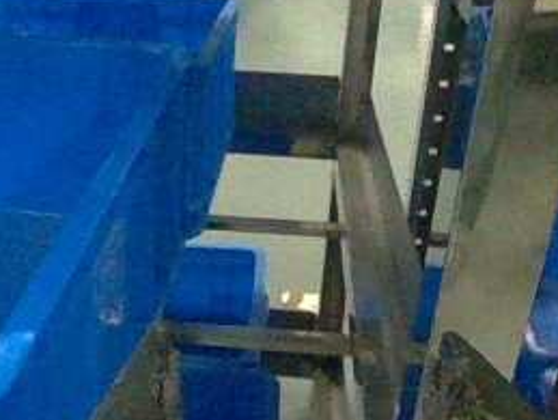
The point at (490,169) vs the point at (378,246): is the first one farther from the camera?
nope
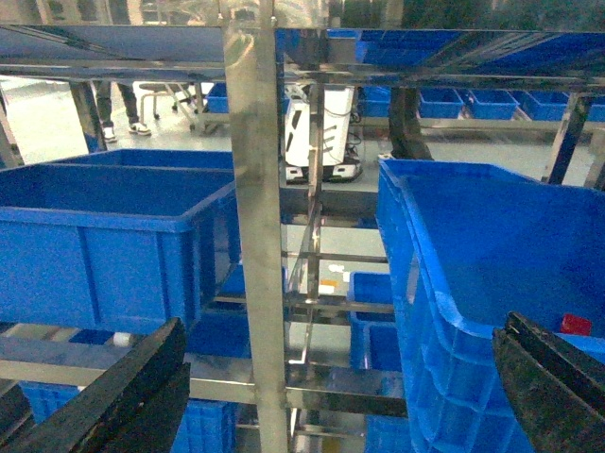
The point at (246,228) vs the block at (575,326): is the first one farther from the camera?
nope
